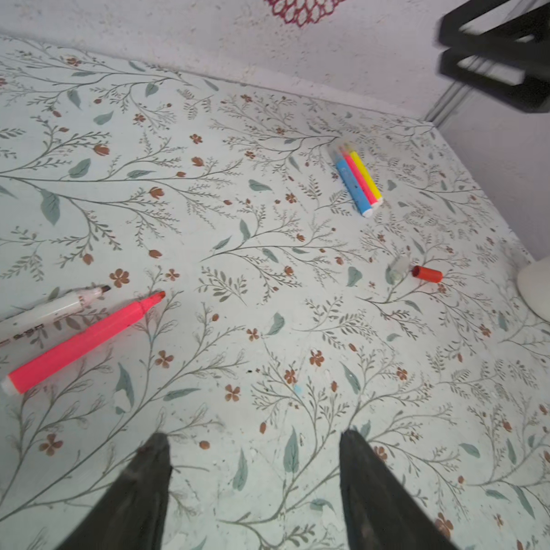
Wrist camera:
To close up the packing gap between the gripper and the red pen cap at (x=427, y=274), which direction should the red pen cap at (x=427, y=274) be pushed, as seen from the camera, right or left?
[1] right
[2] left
2
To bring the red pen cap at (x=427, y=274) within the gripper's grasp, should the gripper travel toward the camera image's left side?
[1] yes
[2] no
2
